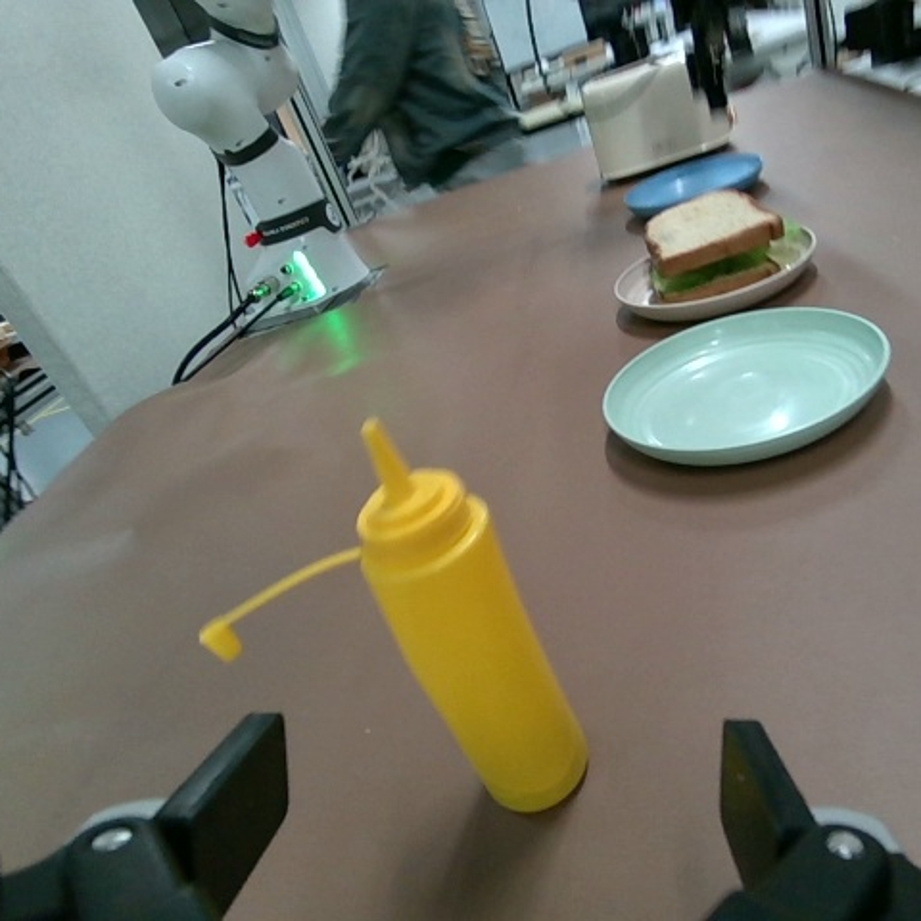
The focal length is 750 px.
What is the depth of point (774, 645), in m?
0.343
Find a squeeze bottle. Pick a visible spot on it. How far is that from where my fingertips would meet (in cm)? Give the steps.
Where the fingertips would meet: pixel (510, 734), depth ≈ 16.4 cm
Squeeze bottle: pixel (436, 574), depth ≈ 23.2 cm
Forward = object depth − fingertip depth = 23.2 − 16.4 = 6.8 cm
Right of the fingertips ≈ -2.7 cm
Down from the fingertips ≈ -2.5 cm
Total distance = √(forward² + right² + down²) = √(6.8² + (-2.7)² + (-2.5)²) = 7.7 cm
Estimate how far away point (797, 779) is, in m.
0.285
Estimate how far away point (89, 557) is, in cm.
66.7
